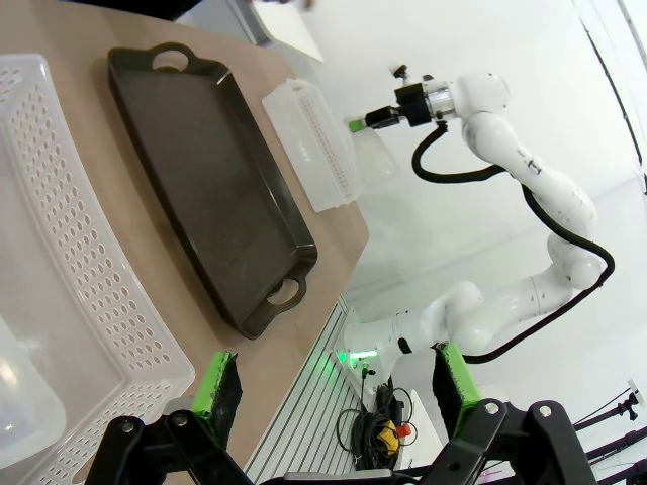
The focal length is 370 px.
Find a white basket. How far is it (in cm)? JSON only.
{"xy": [317, 146], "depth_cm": 71.7}
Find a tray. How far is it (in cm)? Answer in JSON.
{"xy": [214, 176], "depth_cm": 49.5}
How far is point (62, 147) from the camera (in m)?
0.21
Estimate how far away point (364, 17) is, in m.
1.36
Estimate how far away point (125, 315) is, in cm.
25.5
